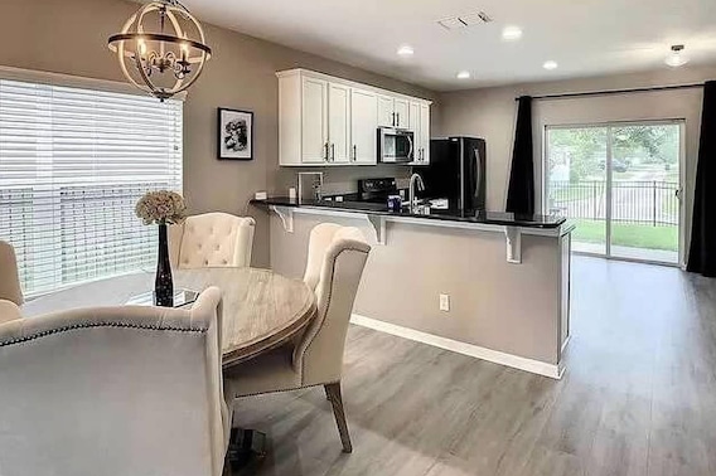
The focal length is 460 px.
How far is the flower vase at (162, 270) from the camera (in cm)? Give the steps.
Endpoints: (163, 223), (163, 307)
Actual size: about 36.0 cm
Size in the image = 307 - 223 = 84 px
Depth = focal length * actual size / size in the image = 460 * 36.0 / 84 = 197.1 cm
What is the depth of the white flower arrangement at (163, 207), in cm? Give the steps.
Endpoints: (134, 207), (186, 207)
Actual size: about 21.7 cm
Size in the image = 186 - 134 = 52 px
Depth = focal length * actual size / size in the image = 460 * 21.7 / 52 = 192.0 cm
